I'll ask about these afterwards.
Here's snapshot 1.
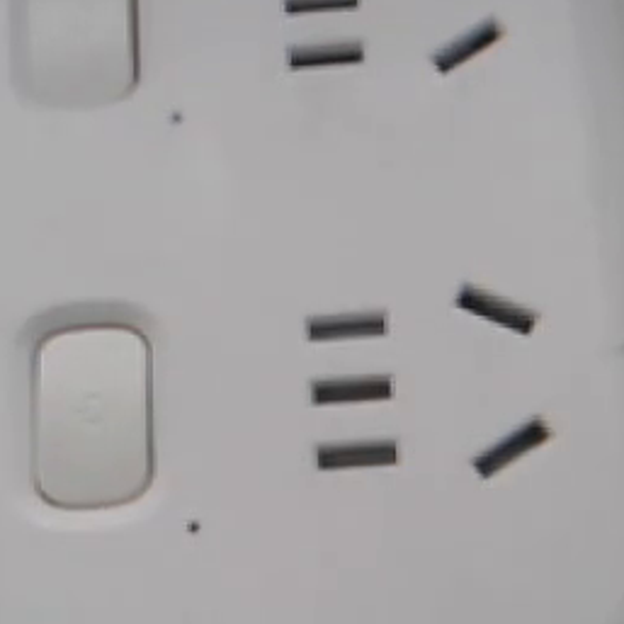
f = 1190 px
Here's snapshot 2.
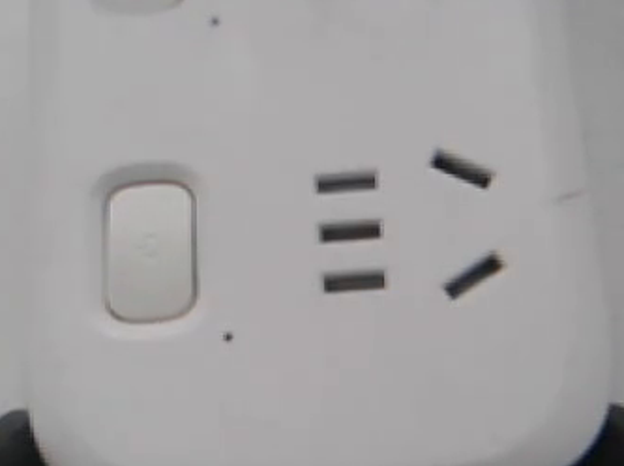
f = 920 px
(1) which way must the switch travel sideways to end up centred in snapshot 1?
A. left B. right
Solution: B. right
